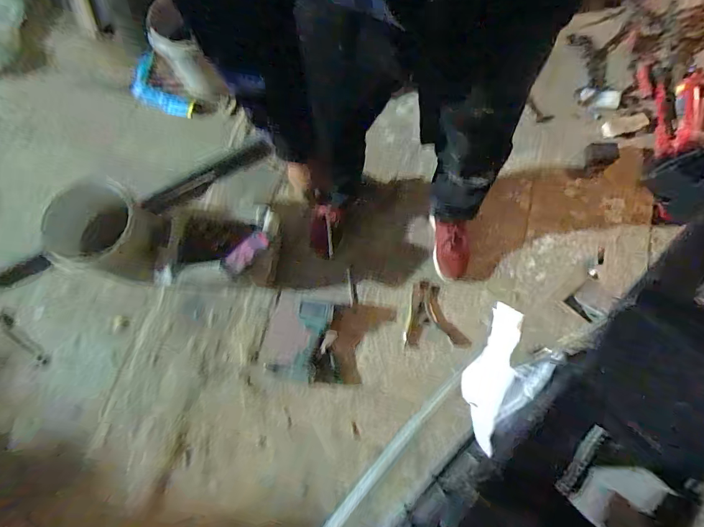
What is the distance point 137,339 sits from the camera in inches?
48.11

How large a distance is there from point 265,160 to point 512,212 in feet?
2.818

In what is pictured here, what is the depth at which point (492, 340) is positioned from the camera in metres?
0.383

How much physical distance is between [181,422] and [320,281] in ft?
1.852

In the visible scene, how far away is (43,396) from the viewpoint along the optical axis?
1087 mm

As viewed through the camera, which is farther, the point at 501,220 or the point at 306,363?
the point at 501,220

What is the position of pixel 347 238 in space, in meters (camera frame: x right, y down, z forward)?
(-0.015, -0.078, 1.253)

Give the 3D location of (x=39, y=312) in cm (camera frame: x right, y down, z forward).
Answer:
(-97.3, 15.2, 123.5)

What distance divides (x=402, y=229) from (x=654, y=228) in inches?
31.11

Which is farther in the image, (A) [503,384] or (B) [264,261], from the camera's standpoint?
(B) [264,261]

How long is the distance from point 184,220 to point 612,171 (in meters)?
1.380

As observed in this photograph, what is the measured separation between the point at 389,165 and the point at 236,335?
737 millimetres

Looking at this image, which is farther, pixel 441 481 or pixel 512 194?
pixel 512 194

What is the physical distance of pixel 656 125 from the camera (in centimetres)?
134.7

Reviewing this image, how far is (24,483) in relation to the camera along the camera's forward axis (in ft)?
3.412

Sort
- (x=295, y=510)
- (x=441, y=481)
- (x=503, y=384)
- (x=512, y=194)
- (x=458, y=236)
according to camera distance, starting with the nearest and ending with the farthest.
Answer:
(x=503, y=384)
(x=441, y=481)
(x=295, y=510)
(x=458, y=236)
(x=512, y=194)

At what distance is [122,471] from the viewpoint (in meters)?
1.105

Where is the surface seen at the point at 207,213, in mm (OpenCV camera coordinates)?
(-468, -162, 1285)

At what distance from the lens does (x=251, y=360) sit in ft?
3.907

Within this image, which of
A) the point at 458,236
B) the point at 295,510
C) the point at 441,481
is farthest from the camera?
the point at 458,236

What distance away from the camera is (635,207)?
50.27 inches

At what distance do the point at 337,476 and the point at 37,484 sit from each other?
0.780m

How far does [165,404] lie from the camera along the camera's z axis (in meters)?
1.163
